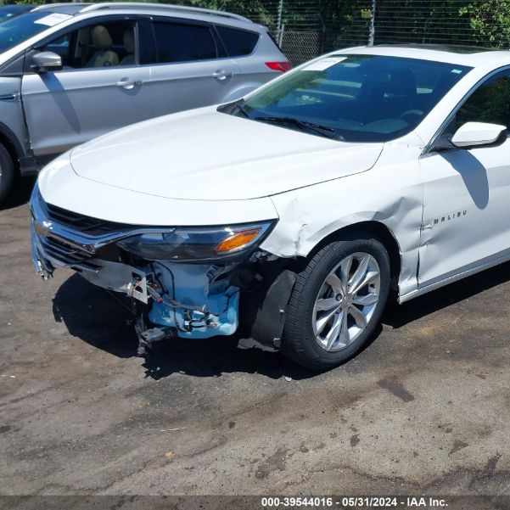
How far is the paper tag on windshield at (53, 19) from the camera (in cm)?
693.8
